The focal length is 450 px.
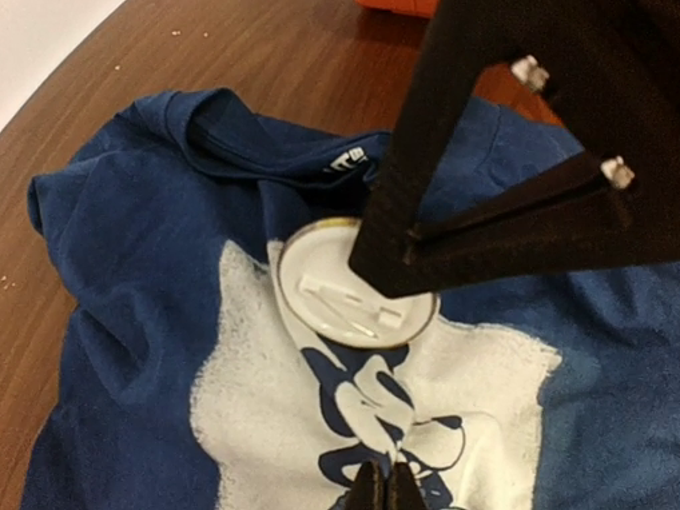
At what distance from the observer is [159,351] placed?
15.0 cm

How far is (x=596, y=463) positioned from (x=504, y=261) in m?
0.112

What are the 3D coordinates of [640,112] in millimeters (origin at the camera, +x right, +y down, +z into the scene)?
(40, -19, 49)

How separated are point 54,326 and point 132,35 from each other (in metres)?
0.285

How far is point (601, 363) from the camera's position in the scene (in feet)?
0.524

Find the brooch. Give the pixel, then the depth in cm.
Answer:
(335, 299), 12.0 cm

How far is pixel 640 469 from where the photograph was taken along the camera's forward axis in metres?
0.127

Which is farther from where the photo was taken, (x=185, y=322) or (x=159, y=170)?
(x=159, y=170)

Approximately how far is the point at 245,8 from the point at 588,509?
41.6 cm

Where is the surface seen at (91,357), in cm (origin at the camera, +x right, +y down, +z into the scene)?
(-10.1, 4.1, 16.1)

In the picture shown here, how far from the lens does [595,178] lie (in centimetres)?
7.9

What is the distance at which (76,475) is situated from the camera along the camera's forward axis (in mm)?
159

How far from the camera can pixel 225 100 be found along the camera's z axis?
0.713 ft

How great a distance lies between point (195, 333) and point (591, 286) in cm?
15.7

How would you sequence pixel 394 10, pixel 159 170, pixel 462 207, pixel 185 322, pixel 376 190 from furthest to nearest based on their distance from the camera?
pixel 394 10 → pixel 159 170 → pixel 462 207 → pixel 185 322 → pixel 376 190

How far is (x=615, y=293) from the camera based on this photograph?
0.165 meters

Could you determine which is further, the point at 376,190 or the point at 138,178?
the point at 138,178

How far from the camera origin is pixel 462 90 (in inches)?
2.45
